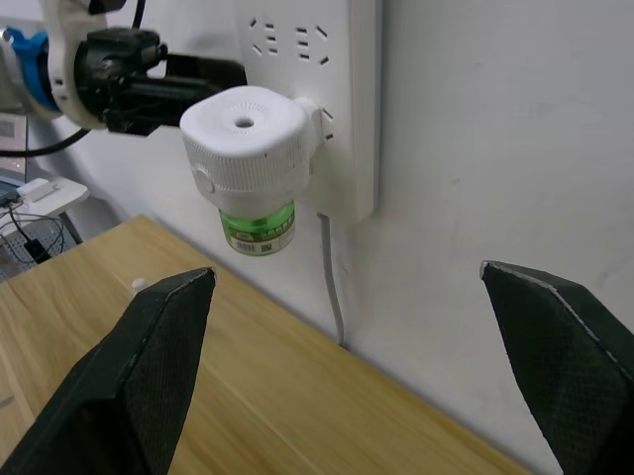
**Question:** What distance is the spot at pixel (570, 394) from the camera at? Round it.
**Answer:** 3 in

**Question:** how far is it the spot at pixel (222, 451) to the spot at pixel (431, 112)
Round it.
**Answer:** 12 in

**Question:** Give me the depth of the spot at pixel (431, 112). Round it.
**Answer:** 8 in

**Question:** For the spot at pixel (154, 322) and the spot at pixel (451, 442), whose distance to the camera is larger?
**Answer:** the spot at pixel (451, 442)

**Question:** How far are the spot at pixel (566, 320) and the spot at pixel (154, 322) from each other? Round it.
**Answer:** 3 in

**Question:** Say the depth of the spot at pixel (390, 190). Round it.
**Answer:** 10 in

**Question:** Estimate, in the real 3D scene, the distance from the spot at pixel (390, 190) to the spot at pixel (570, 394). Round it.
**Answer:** 8 in

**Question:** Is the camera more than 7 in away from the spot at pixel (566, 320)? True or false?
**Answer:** false

